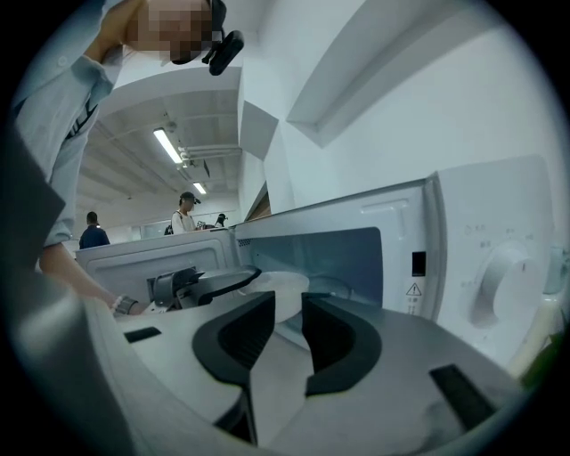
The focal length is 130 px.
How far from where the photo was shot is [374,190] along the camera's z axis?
0.10 m

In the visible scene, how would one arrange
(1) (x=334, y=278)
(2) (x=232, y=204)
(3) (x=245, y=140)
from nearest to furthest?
(1) (x=334, y=278) < (3) (x=245, y=140) < (2) (x=232, y=204)

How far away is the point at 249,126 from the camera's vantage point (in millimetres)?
616

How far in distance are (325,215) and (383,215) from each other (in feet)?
0.18

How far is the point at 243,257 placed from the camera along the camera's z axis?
0.30 m

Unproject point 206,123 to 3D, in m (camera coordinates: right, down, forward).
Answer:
(-1.422, -1.825, 1.840)

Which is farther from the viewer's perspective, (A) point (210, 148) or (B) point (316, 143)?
(A) point (210, 148)

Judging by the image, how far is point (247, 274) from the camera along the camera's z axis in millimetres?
149

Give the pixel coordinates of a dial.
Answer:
[506, 285]

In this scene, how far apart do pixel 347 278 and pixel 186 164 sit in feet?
11.26

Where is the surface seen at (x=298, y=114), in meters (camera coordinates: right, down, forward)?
(0.056, -0.483, 0.483)

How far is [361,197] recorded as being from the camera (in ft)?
0.36

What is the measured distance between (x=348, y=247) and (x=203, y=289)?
375 mm

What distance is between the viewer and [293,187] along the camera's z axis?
1.646ft

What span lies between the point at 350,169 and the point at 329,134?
0.20 m

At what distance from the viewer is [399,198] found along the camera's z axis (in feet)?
0.29

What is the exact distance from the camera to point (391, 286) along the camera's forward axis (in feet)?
0.32

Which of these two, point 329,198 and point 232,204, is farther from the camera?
point 232,204
